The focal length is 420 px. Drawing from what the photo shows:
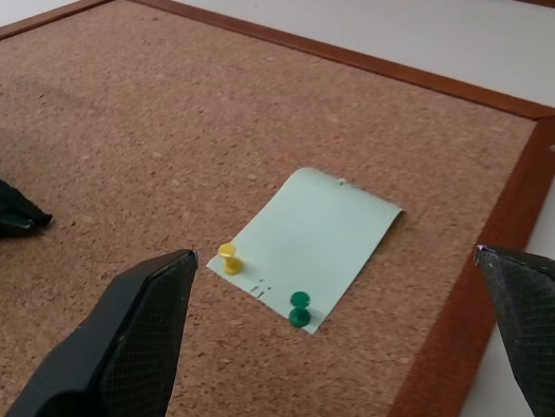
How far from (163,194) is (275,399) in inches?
4.18

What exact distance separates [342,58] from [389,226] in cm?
15.2

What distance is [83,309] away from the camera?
14.8 cm

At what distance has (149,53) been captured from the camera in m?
0.30

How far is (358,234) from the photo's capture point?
0.549 feet

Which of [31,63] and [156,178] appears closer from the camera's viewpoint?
[156,178]

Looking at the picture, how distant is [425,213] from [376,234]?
0.03m

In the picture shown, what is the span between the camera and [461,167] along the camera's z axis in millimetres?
197

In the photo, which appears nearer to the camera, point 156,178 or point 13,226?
point 13,226

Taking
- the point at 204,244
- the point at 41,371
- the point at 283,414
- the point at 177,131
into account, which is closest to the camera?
the point at 41,371

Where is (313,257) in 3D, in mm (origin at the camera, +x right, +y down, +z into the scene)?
(14, 19, 160)

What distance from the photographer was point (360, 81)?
25.9cm

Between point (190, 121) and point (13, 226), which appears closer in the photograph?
point (13, 226)

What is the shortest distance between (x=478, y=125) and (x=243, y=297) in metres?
0.16

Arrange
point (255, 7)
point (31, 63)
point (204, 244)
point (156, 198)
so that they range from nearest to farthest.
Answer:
1. point (204, 244)
2. point (156, 198)
3. point (31, 63)
4. point (255, 7)

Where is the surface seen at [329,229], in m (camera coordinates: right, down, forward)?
(0.022, 0.009, 0.171)

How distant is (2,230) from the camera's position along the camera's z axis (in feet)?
0.57

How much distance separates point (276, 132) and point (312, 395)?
5.50 inches

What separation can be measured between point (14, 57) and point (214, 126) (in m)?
0.18

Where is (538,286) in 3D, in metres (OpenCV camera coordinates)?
(0.050, 0.015, 0.076)

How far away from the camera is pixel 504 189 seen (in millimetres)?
184

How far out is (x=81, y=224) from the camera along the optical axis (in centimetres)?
17.9

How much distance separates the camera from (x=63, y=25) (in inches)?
13.34
